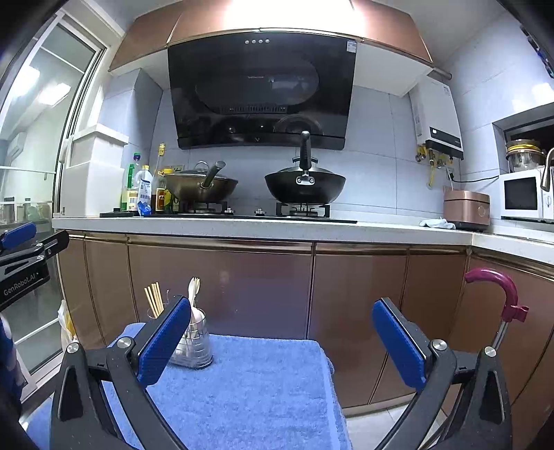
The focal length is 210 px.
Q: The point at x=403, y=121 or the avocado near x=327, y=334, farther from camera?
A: This photo doesn't show any avocado.
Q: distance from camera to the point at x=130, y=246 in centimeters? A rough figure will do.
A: Depth: 55 cm.
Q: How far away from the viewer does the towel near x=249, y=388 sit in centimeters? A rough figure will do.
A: Looks like 37 cm.
